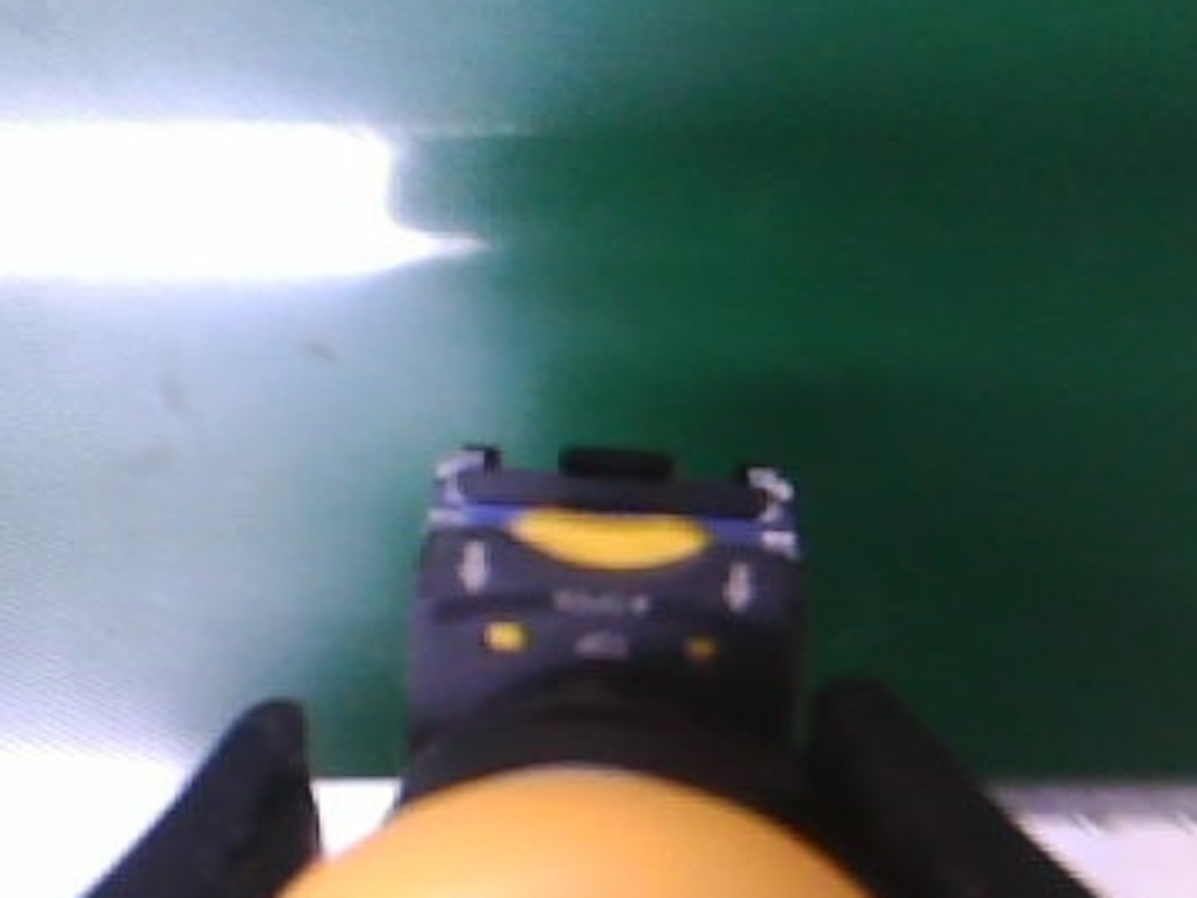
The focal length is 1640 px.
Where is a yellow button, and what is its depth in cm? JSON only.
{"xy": [606, 543], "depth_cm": 11.9}
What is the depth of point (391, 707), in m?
0.21
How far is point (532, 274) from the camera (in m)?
0.21
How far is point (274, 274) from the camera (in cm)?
20.7
